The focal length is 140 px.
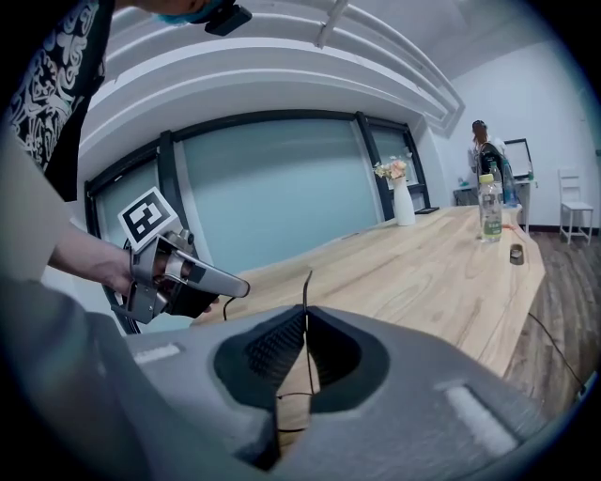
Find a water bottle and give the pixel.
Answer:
[486, 209]

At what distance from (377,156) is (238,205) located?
1.404 meters

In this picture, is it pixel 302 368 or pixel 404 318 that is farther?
pixel 404 318

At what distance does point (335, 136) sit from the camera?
47.66 inches

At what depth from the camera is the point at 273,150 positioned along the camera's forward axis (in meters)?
1.033

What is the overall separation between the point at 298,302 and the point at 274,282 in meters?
0.166

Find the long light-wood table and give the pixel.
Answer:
(440, 263)

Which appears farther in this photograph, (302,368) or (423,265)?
(423,265)

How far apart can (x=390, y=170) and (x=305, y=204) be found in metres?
0.682

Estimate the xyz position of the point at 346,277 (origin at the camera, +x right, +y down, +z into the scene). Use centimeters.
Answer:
(11.2, 10.2, 35.0)

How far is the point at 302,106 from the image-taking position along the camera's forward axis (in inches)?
38.63

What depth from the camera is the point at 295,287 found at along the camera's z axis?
37.5 cm

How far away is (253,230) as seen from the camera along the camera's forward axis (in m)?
1.026

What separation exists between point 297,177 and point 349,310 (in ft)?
3.573

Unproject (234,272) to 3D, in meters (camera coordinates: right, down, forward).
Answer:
(-0.528, 0.267, 1.003)

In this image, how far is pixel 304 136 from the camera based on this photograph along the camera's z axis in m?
1.108

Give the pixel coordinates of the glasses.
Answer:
(304, 287)

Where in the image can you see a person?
(478,149)

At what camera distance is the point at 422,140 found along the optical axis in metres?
1.451

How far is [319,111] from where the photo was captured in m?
1.075
